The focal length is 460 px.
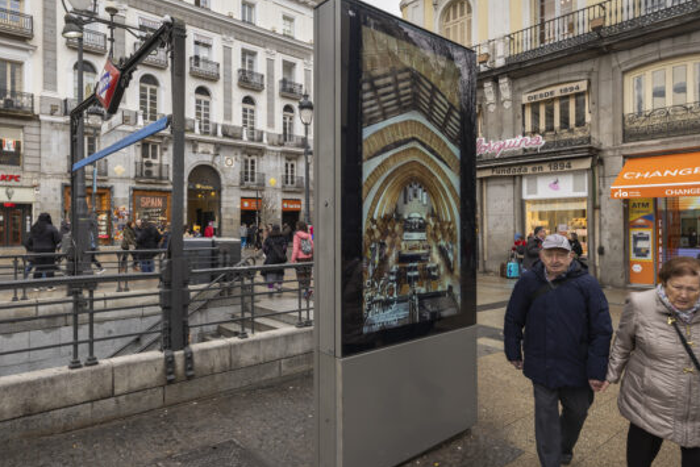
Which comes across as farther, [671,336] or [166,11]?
[166,11]

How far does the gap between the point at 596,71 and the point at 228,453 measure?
15.0 metres

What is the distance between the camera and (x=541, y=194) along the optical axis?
51.0 ft

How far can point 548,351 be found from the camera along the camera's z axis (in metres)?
3.30

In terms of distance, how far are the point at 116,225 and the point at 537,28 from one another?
23.6m

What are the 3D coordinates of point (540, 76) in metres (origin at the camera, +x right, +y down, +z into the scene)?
(6.13, -5.12, 15.60)

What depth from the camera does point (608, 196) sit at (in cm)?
1407

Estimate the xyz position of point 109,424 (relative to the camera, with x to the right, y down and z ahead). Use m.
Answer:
(-2.31, 1.83, 4.28)

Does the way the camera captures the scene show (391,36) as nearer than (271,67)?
Yes

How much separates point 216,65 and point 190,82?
2.73 metres

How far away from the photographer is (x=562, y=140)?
49.5ft

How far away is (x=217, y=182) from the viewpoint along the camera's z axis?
32553 mm

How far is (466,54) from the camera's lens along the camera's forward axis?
4.37 metres

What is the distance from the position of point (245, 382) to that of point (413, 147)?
11.4 feet

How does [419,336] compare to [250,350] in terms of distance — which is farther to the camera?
[250,350]

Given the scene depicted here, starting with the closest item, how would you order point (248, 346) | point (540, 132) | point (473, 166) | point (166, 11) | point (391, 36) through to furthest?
point (391, 36), point (473, 166), point (248, 346), point (540, 132), point (166, 11)

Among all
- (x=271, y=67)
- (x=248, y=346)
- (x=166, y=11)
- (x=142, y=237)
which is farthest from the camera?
(x=271, y=67)

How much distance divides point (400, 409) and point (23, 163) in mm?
27820

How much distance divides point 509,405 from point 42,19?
30593mm

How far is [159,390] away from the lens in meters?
4.70

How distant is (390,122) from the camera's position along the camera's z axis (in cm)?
342

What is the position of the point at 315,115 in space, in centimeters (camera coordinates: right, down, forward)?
(-26, -84, 326)

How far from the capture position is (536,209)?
15.8m
